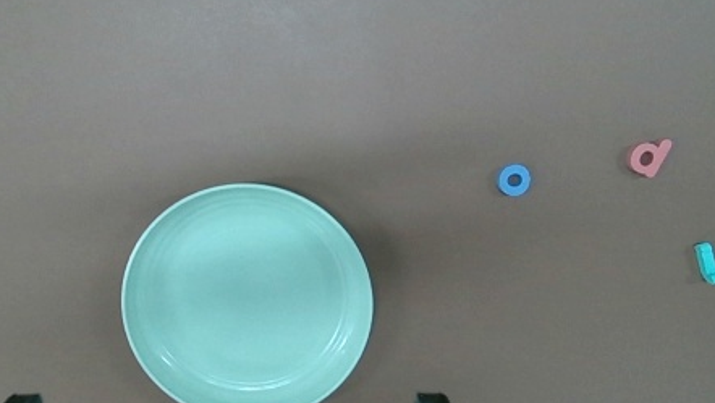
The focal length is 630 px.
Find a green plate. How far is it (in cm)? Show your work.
Pixel: (249, 293)
Opposite edges: (122, 303), (371, 303)
Size in the image = 371 − 122 = 249 px
Physical size ≈ 19.6 cm
Distance from the camera = focal length × physical size / size in the image = 630 × 19.6 / 249 = 49.6 cm
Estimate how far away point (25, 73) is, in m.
0.49
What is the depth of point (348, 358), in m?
0.50
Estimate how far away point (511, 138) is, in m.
0.49
